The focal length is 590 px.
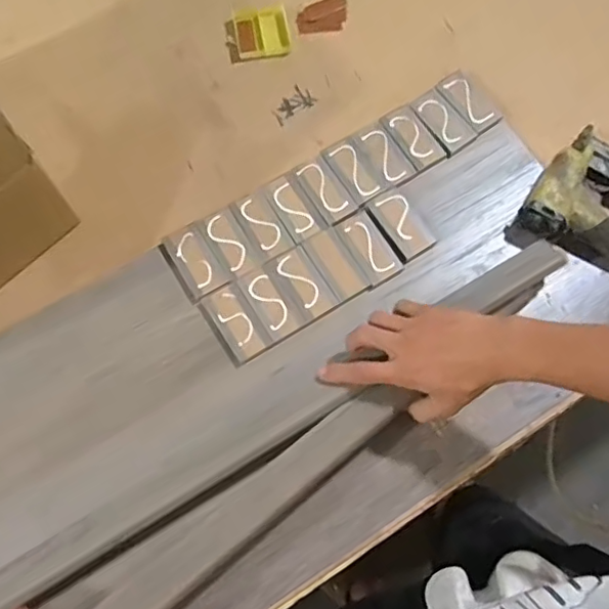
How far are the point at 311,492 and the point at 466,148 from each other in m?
0.426

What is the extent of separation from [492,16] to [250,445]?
610 mm

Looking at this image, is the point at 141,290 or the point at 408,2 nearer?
the point at 141,290

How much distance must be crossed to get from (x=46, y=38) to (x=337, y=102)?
0.358 m

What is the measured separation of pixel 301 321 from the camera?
24.15 inches

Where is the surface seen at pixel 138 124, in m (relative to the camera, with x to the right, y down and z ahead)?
(-0.195, -0.212, 0.711)

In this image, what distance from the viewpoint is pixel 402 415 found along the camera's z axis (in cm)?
56.6

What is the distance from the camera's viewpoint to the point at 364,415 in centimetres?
53.5

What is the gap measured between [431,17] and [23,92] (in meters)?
0.508

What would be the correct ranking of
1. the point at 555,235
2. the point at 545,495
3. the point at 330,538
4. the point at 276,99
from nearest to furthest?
the point at 330,538
the point at 555,235
the point at 276,99
the point at 545,495

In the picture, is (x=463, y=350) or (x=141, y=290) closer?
(x=463, y=350)

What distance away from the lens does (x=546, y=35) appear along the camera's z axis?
76.2 centimetres

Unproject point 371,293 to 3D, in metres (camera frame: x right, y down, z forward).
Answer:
(0.071, -0.012, 0.628)

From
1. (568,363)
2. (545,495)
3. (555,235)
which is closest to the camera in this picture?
(568,363)

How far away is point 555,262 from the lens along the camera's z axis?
1.980ft

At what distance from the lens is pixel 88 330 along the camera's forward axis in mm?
619

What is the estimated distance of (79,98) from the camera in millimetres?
719

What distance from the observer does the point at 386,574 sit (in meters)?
1.266

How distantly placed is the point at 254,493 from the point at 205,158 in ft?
1.266

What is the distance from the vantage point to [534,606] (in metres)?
0.400

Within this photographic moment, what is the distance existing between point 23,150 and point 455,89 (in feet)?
1.557

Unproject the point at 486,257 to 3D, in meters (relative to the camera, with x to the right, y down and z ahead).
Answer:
(0.201, -0.052, 0.647)

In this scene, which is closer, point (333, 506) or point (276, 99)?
point (333, 506)
